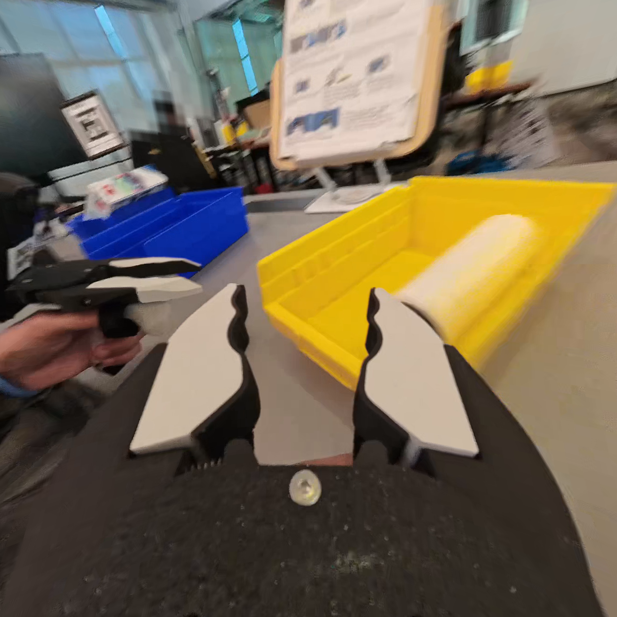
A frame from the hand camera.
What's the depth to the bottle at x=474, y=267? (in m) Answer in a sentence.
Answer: I'd estimate 0.22 metres.
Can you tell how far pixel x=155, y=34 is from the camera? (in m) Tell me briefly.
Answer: Approximately 4.69 metres.
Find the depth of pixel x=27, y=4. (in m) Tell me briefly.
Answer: 3.48 metres.
